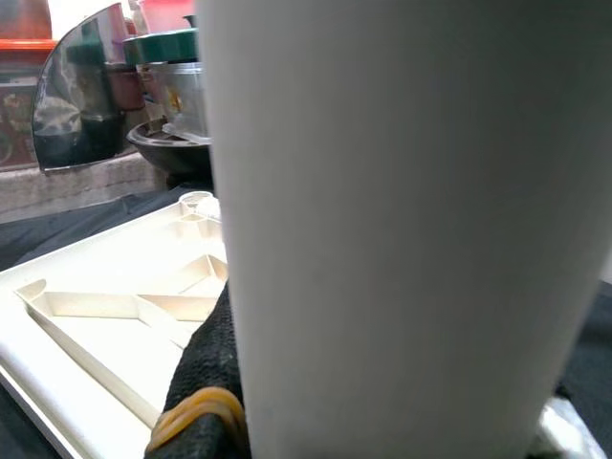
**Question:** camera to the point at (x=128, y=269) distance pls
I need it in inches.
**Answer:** Roughly 18.6 in.

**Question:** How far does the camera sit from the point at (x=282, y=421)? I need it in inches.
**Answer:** Maybe 2.4 in.

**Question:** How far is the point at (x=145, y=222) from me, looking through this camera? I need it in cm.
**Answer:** The depth is 55.7 cm.

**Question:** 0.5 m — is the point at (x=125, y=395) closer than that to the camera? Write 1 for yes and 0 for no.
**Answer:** 1

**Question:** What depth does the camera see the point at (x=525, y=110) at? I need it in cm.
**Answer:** Around 4.0 cm.

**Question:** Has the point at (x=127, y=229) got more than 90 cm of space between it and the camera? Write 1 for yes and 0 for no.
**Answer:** 0

